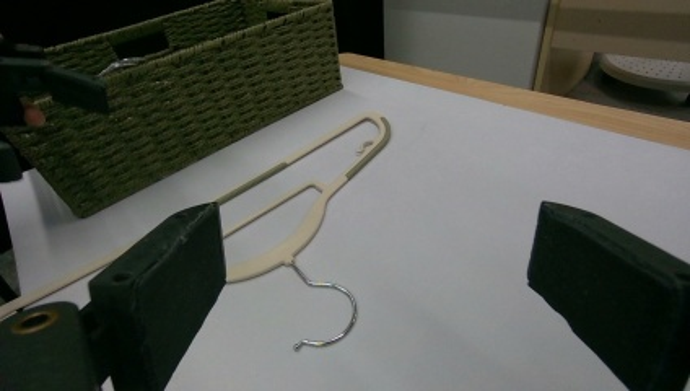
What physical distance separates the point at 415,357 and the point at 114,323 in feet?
0.61

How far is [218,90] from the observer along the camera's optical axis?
1.342 feet

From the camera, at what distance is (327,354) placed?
0.22 m

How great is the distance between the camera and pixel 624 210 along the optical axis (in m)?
0.27

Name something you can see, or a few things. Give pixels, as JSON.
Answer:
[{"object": "hanger", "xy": [314, 224]}]

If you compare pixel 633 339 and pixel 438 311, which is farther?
pixel 438 311

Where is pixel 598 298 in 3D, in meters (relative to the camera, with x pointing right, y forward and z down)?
(0.054, 0.075, 0.022)

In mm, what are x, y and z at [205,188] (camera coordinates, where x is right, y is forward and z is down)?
(-149, 379, -7)

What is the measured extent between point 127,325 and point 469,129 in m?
0.39

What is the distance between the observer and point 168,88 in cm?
37.2

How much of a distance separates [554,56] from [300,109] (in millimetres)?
1288

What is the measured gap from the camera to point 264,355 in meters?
0.22

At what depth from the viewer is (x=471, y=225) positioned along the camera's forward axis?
0.930 feet

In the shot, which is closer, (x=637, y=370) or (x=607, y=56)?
(x=637, y=370)

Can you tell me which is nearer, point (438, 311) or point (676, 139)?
point (438, 311)

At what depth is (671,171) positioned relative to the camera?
0.29 m

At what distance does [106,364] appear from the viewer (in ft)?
0.20

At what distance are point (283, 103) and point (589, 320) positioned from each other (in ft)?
1.46
